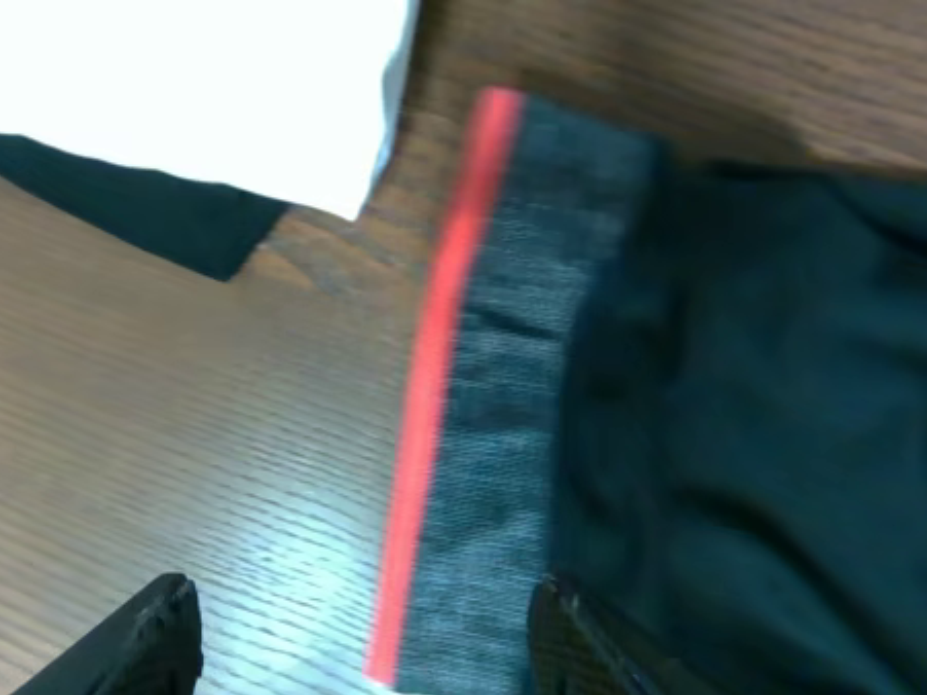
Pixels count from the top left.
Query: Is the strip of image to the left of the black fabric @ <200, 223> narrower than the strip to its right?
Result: Yes.
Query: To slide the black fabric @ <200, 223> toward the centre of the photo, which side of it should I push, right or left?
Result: Left.
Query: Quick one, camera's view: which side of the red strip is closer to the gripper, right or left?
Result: Left.
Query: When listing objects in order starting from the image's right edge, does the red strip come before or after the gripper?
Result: Before.
